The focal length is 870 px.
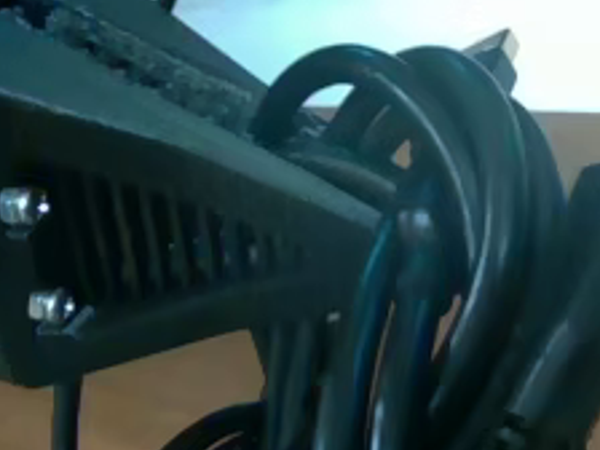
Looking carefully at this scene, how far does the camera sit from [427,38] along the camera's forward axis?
0.786 meters

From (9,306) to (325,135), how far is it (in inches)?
2.44

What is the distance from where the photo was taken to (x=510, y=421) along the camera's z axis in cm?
9.3

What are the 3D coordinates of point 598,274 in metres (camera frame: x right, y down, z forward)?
(0.033, 0.006, 0.094)

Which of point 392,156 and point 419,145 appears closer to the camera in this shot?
point 419,145

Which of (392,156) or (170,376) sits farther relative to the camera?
(170,376)

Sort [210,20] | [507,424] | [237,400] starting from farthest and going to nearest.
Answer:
[210,20]
[237,400]
[507,424]

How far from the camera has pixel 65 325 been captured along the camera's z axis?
15.7 centimetres

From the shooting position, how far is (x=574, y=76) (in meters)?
0.717

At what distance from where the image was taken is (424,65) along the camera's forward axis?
0.390ft

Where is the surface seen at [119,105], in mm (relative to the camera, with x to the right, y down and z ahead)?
(-27, -18, 137)

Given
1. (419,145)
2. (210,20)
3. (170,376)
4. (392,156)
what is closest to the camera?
(419,145)

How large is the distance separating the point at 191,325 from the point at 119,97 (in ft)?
0.133

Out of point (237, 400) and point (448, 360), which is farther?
point (237, 400)

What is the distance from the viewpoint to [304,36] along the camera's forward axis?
0.875 m

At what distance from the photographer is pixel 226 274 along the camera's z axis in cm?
15.0

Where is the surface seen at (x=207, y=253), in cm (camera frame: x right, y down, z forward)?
(-1.5, 0.5, 14.7)

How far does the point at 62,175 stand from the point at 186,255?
23mm

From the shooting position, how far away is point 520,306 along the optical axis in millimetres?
96

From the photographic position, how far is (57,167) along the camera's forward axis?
0.140 metres

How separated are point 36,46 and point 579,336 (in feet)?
0.323

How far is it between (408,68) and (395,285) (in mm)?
34

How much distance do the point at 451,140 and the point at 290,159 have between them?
39 millimetres
